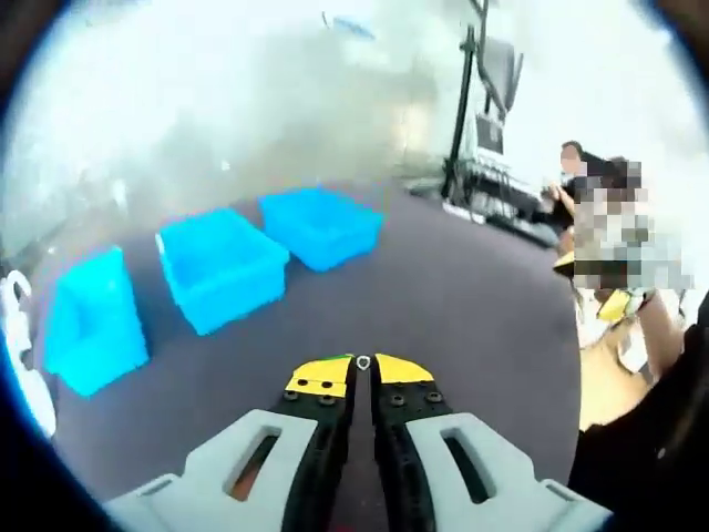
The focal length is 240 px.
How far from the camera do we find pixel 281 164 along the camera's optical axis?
560 millimetres

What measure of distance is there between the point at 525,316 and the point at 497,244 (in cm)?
24.1

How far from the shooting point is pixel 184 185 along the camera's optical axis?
0.381 m

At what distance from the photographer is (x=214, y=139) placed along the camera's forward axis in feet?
1.272

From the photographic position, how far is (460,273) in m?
0.328

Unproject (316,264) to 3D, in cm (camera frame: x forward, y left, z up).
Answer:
(28.6, 5.5, -1.1)

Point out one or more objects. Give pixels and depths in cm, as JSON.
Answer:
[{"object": "dark table", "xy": [465, 299], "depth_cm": 27.4}]

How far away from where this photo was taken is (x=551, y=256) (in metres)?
0.450

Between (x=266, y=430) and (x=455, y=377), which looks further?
(x=455, y=377)

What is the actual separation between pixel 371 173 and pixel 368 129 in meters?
0.177

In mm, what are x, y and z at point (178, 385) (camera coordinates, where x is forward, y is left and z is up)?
(124, 147, -105)

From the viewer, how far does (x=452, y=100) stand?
1.089 m

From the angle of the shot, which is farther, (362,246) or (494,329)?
(362,246)

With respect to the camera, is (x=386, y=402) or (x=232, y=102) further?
(x=232, y=102)

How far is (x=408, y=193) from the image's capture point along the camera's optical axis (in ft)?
2.292

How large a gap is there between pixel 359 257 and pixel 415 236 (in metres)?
0.142

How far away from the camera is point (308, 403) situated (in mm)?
65

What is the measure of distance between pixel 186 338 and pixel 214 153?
0.414 m
